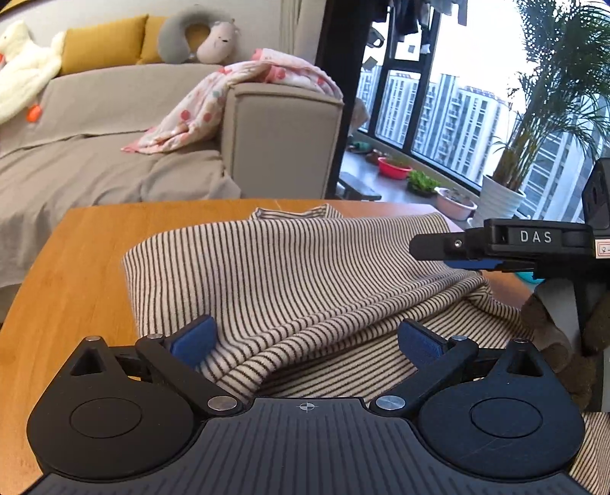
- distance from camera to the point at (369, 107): 309cm
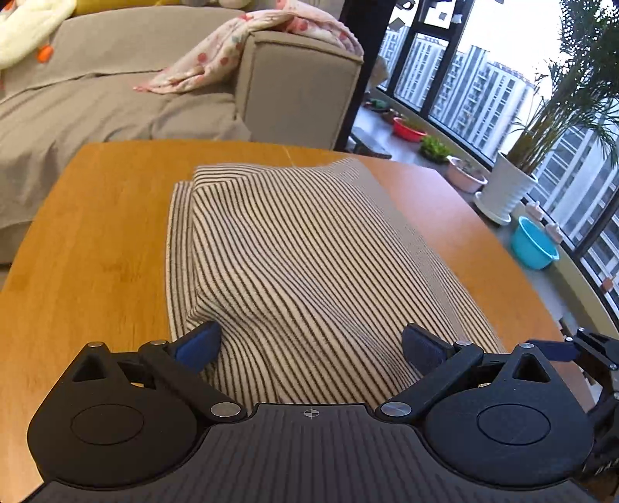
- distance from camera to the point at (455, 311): 17cm
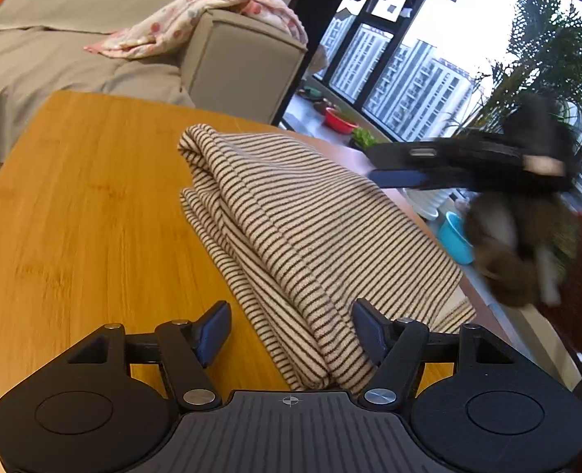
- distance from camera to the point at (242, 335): 17cm
